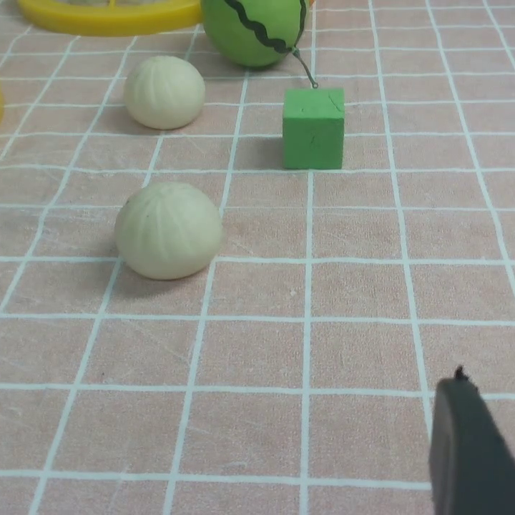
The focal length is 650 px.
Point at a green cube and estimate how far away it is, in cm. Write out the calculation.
Position in the image: (315, 106)
Edges: (313, 89), (313, 169)
Apparent span = 169 - 89 = 80 px
Actual span ≈ 4.9 cm
Depth = focal length * actual span / apparent span = 650 * 4.9 / 80 = 39.8 cm
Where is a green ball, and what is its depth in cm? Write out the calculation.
Position in the image: (254, 27)
Edges: (206, 33), (302, 33)
Apparent span = 302 - 206 = 96 px
Actual span ≈ 7.0 cm
Depth = focal length * actual span / apparent span = 650 * 7.0 / 96 = 47.4 cm
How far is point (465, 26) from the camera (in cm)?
54.0
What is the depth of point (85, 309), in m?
0.320
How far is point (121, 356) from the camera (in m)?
0.296
